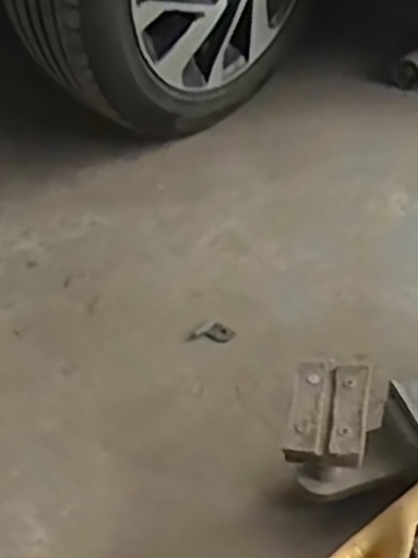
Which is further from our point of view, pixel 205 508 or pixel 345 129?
pixel 345 129

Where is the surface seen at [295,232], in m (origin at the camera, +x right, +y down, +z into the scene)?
(0.143, -0.075, 1.257)

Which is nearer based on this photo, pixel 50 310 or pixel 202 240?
pixel 50 310

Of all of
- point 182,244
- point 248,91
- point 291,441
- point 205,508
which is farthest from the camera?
point 248,91

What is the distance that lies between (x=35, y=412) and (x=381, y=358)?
47.3 centimetres

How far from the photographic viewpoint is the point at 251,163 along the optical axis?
1.41 metres

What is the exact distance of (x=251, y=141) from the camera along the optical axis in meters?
1.46

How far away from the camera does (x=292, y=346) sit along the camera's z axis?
1068 millimetres

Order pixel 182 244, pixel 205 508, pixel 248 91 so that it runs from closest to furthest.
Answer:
pixel 205 508 < pixel 182 244 < pixel 248 91

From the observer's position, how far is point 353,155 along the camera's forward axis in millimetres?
1415

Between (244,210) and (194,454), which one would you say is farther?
(244,210)

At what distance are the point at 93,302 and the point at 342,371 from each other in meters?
0.44

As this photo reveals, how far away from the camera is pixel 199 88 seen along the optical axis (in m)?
1.38

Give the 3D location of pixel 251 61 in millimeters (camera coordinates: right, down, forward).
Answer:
(80, -390, 1453)

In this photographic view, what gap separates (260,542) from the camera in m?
0.86

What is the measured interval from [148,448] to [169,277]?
34.7cm

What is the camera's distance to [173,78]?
4.374 feet

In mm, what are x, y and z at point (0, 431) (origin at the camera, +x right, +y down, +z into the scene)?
(-267, 196, 970)

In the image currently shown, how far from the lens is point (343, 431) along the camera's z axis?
0.75 m

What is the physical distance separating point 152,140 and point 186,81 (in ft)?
0.39

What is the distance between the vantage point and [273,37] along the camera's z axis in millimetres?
1468

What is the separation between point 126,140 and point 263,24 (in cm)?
32.8

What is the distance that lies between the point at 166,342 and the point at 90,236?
279mm
